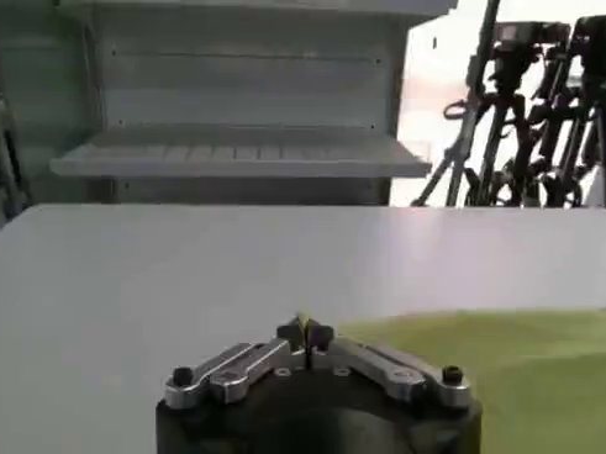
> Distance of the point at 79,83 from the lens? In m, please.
Roughly 1.093 m from the viewpoint.
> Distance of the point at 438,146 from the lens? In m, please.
Roughly 1.427 m from the viewpoint.
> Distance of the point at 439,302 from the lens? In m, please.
Roughly 0.369 m from the viewpoint.
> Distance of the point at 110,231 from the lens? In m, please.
Roughly 0.460 m from the viewpoint.
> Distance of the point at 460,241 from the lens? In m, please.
Roughly 0.487 m from the viewpoint.
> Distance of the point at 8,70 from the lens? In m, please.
Roughly 0.772 m from the viewpoint.
